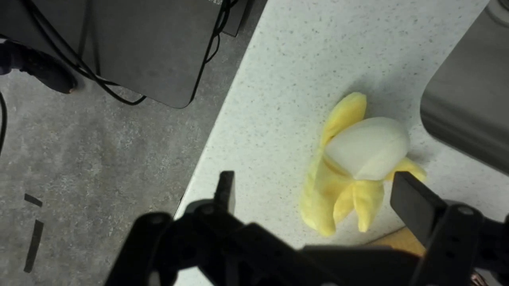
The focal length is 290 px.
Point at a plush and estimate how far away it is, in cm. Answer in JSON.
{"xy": [364, 144], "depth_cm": 22.4}
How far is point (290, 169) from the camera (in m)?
0.30
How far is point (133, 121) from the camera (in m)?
1.31
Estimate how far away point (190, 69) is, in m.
0.33
